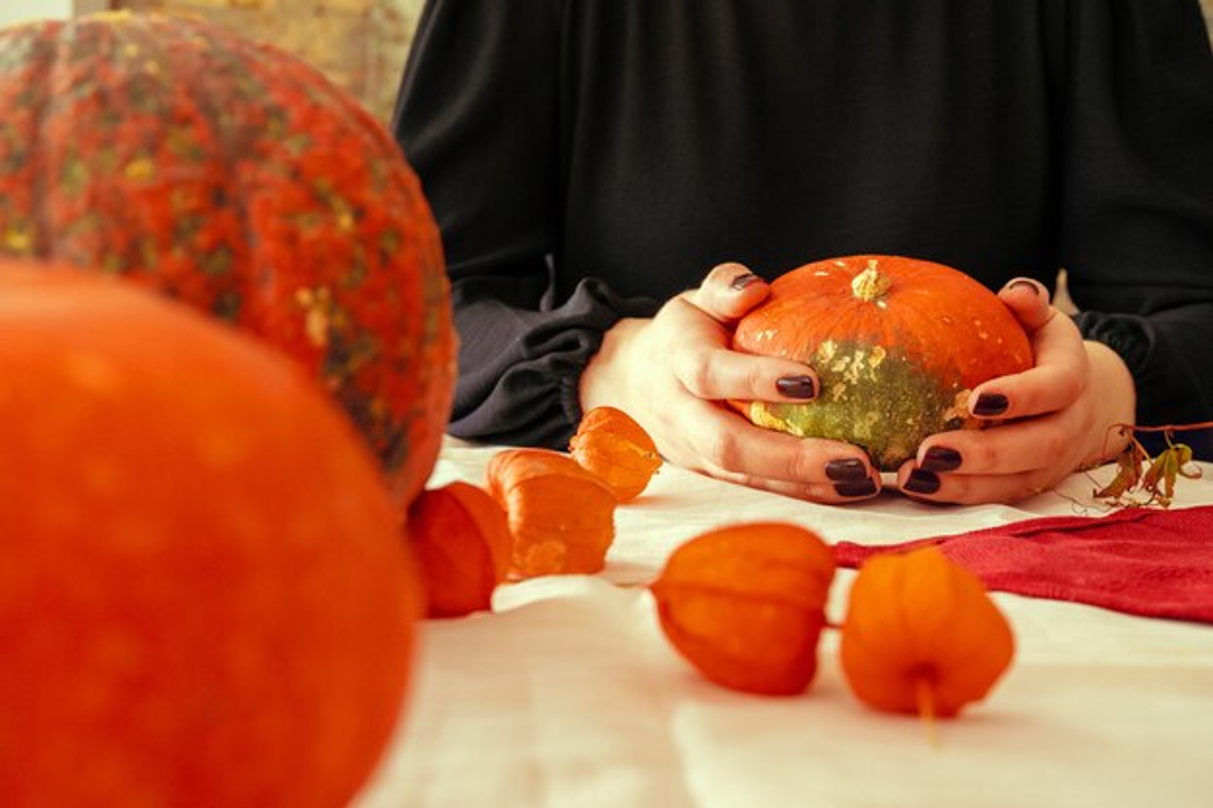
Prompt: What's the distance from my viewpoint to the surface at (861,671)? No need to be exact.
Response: Around 60 cm.

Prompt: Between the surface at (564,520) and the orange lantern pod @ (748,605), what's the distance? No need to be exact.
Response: Around 13 cm.

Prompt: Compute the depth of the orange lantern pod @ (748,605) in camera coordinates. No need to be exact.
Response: Around 61 cm.

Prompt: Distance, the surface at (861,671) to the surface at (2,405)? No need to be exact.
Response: Around 27 cm.

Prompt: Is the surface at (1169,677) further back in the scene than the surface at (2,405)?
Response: Yep.

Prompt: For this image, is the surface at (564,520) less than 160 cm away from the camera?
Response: Yep.

